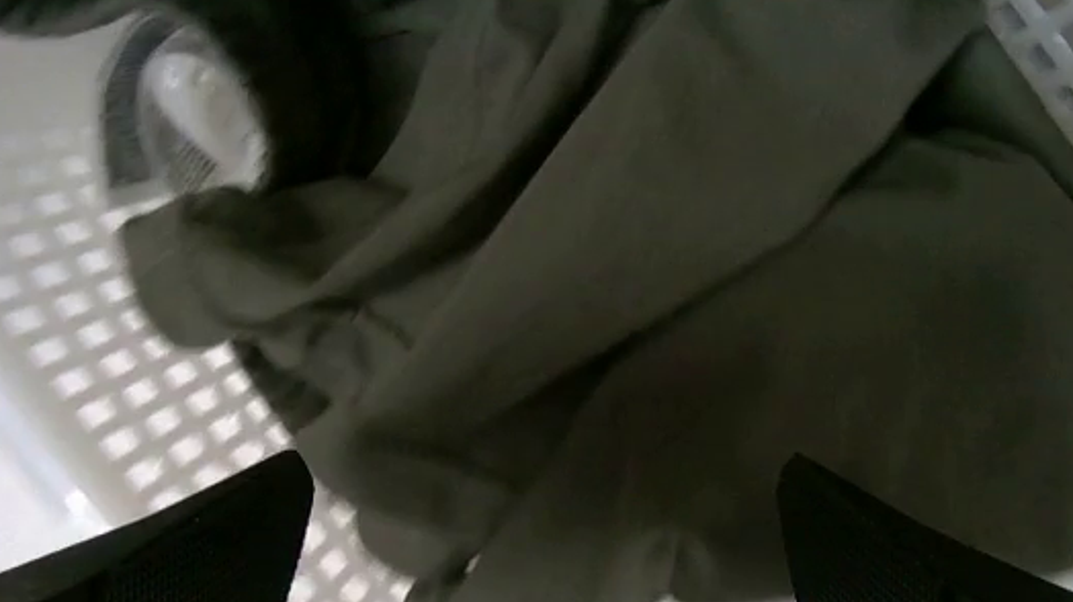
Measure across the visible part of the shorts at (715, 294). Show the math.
Real size ≈ 17.8 cm
Edges: (383, 564), (1006, 58)
Size in the image = √((1006 − 383)² + (564 − 58)²) = 803 px
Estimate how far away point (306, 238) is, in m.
0.190
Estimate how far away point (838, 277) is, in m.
0.165
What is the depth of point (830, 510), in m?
0.117
